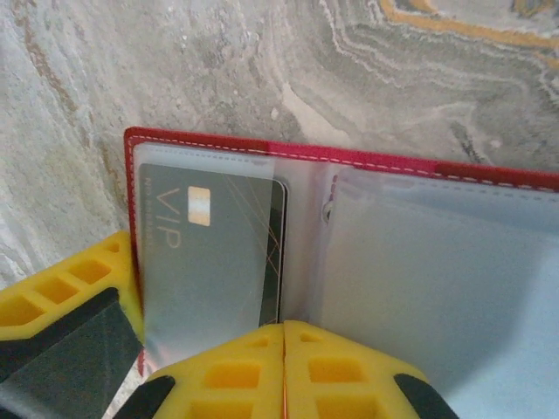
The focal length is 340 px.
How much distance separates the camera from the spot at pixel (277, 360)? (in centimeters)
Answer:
around 7.0 cm
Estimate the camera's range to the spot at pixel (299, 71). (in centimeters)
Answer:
around 8.8 cm
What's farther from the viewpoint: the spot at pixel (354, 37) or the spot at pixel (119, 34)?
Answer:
the spot at pixel (119, 34)
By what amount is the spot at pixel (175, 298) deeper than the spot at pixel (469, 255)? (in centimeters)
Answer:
around 4.5 cm
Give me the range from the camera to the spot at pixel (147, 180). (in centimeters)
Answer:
around 11.3 cm
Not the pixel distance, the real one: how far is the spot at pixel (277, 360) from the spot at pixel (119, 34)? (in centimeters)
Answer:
around 12.2 cm
